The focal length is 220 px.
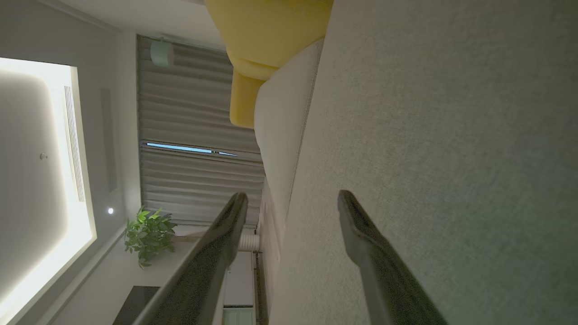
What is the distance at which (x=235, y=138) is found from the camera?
11.865 ft

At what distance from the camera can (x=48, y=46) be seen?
1.959 meters

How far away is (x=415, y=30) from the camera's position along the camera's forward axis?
0.161 meters

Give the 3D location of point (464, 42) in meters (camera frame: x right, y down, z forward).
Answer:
(0.100, -0.079, 0.122)

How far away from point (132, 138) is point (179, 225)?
163.1cm

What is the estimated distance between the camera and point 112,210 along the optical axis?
3360 mm

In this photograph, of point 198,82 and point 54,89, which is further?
point 198,82

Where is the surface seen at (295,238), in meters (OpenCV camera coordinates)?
(0.011, 0.100, 0.387)

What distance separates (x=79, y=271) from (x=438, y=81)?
3.974 metres

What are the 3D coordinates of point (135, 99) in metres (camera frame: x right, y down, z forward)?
(-2.189, -1.152, 3.122)

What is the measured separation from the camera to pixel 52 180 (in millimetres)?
2243

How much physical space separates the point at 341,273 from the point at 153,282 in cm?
336.4

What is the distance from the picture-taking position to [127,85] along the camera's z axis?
9.979 ft

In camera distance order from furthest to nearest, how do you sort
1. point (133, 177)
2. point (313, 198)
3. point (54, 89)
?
1. point (133, 177)
2. point (54, 89)
3. point (313, 198)

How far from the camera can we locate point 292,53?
882 millimetres

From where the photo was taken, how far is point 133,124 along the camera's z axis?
3230 millimetres

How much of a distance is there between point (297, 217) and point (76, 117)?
320.6 cm

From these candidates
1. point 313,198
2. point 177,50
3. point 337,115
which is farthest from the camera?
point 177,50

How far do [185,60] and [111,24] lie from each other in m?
0.886

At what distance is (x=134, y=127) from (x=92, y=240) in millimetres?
1675

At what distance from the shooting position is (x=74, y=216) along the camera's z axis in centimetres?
257.2

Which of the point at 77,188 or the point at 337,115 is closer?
the point at 337,115

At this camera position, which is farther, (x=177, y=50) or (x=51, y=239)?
(x=177, y=50)
